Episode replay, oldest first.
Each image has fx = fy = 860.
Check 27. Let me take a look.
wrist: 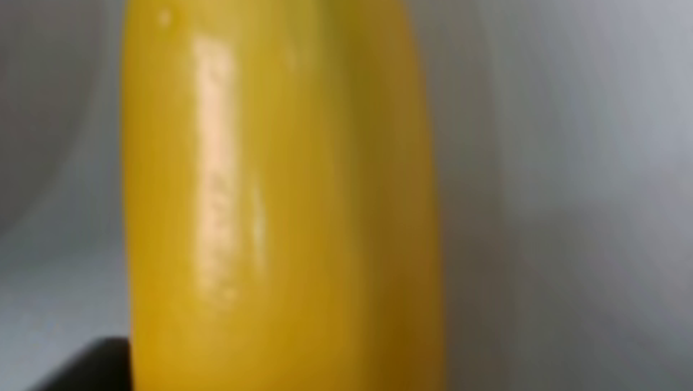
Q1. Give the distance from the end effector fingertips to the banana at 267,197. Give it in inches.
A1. 1.9 in.

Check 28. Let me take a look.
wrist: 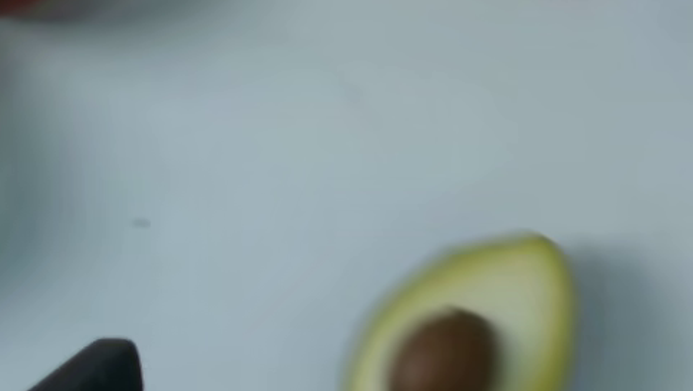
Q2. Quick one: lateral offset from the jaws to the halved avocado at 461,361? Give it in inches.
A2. Right: 0.3 in.

